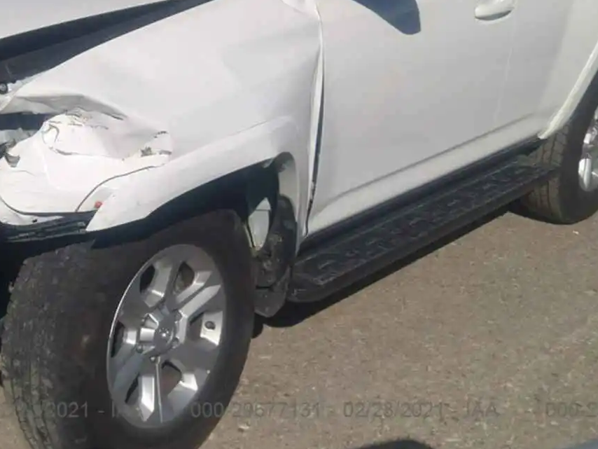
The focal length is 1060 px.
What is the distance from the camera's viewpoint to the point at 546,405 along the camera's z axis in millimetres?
4259

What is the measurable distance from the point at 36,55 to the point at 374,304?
2487 mm

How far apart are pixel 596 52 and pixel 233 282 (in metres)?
2.80

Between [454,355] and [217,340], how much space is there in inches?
53.0

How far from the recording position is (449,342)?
183 inches

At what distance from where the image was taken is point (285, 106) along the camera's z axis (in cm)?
338

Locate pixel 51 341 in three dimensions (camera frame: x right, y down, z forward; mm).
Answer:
(-697, 331, 2972)

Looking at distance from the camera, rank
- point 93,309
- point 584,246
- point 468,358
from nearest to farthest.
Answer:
point 93,309 → point 468,358 → point 584,246

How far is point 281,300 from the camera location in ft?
12.4

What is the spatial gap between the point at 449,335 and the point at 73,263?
2169 millimetres

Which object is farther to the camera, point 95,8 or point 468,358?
point 468,358

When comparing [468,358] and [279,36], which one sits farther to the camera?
[468,358]

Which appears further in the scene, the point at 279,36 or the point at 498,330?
the point at 498,330

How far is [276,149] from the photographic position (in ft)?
10.8

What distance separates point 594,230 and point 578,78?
3.46ft

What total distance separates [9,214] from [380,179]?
5.84 feet

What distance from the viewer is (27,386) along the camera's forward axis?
9.96 feet

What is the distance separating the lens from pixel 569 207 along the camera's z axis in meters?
5.90

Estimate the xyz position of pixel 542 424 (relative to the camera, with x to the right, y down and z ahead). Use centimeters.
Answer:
(89, 74, 413)

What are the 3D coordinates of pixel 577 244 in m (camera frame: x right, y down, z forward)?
(1.46, 0.10, 5.88)

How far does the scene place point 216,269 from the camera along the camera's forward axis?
11.2ft

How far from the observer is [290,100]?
11.2 ft

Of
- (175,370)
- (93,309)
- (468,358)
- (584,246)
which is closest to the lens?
(93,309)
